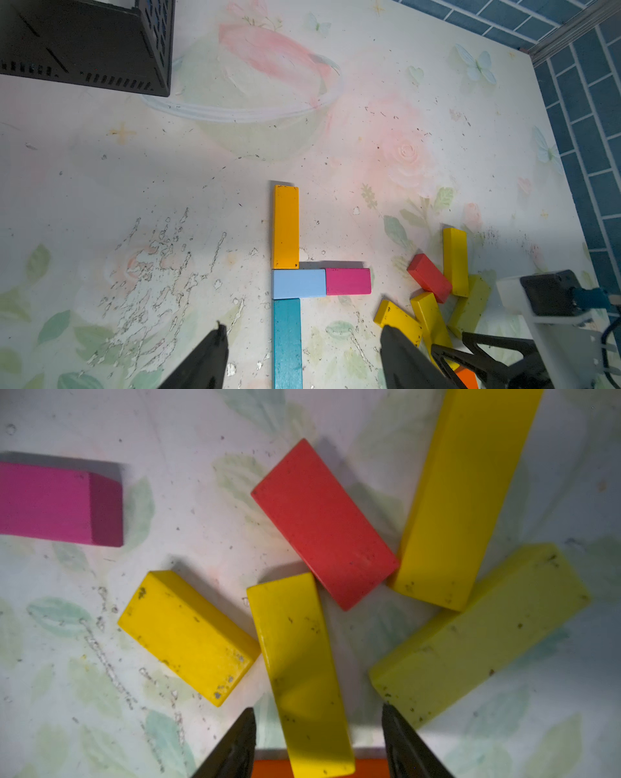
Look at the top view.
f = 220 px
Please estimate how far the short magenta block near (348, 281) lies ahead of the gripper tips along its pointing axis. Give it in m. About 0.126 m.
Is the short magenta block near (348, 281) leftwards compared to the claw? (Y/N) N
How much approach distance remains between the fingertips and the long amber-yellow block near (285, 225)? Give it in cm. The long amber-yellow block near (285, 225) is 14.6 cm ahead.
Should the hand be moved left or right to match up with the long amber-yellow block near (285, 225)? Easy: left.
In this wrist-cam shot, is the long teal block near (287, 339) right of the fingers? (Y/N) N
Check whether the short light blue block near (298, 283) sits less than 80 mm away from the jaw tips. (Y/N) N
